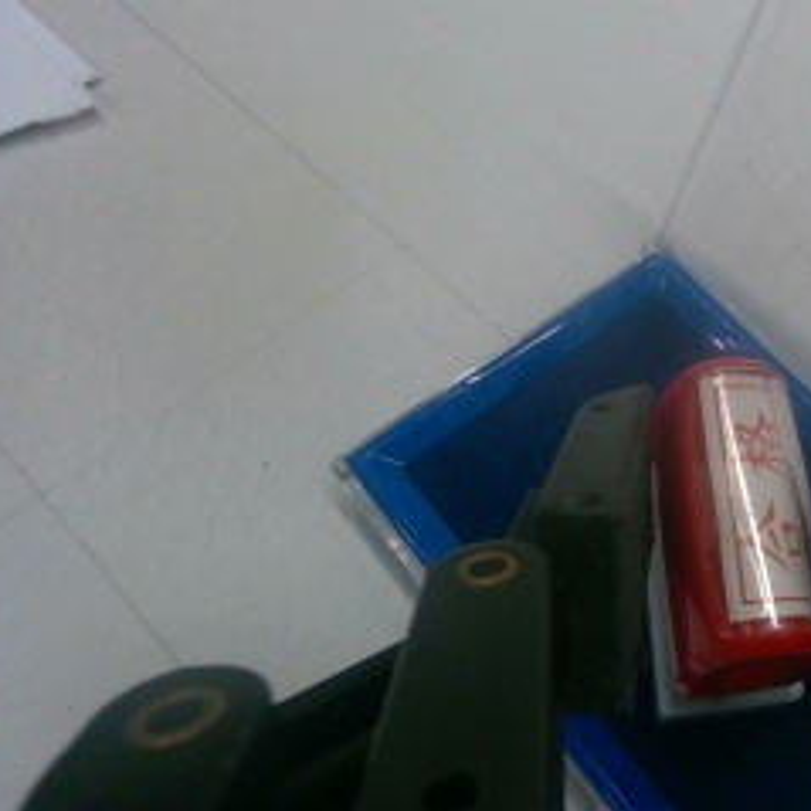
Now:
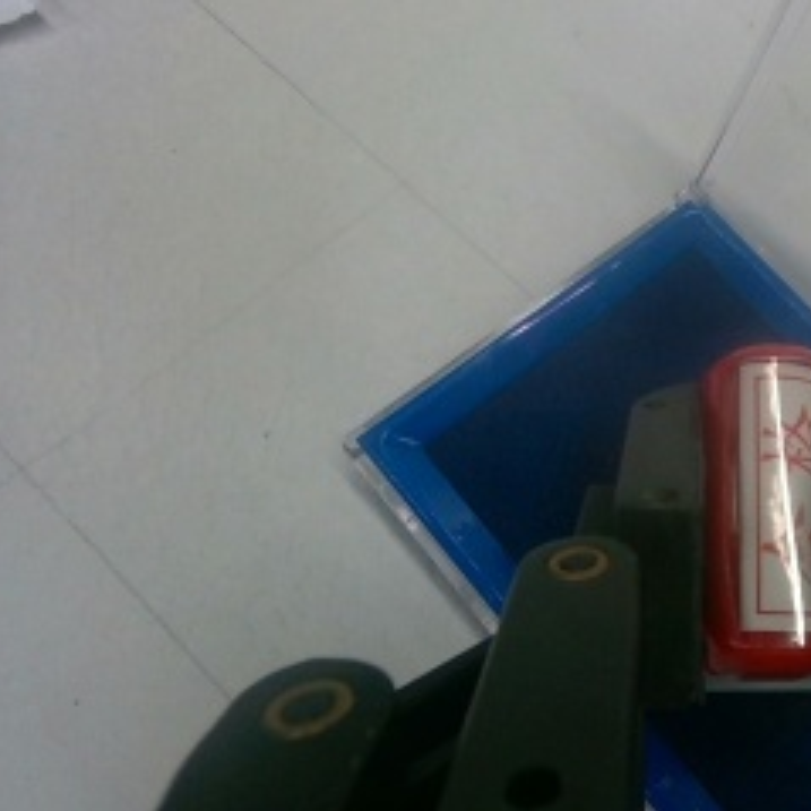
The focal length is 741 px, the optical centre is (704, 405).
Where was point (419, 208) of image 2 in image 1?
[414, 266]
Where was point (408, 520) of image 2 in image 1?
[390, 538]
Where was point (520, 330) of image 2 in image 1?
[497, 365]
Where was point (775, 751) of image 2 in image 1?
[725, 750]
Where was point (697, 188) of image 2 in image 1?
[661, 242]
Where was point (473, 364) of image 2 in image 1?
[453, 394]
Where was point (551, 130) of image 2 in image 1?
[535, 198]
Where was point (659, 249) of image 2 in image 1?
[626, 295]
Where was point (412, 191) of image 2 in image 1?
[408, 251]
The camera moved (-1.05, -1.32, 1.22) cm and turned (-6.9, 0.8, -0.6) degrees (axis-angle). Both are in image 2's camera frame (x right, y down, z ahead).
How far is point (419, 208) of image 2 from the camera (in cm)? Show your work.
In image 1: (414, 266)
Lens distortion: small
Without the rotation = (414, 266) rotated by (6.9, -0.8, 0.6) degrees = (395, 167)
Parallax in y = 167 − 208 = -41 px
Pixels from centre = 167 − 405 = -238 px
Depth = (focal length × move down − pixels from centre × move ahead) / parallax = (741 × (-1.32) − (-238) × 1.22) / (-41) = (-978.12 − (-290.36)) / (-41) = -687.76 / (-41) = 16.8 cm
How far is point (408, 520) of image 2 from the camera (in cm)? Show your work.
In image 1: (390, 538)
Lens distortion: small
Without the rotation = (390, 538) rotated by (6.9, -0.8, 0.6) degrees = (381, 445)
Parallax in y = 445 − 520 = -75 px
Pixels from centre = 445 − 405 = 40 px
Depth = (focal length × move down − pixels from centre × move ahead) / parallax = (741 × (-1.32) − 40 × 1.22) / (-75) = (-978.12 − 48.8) / (-75) = -1026.92 / (-75) = 13.7 cm
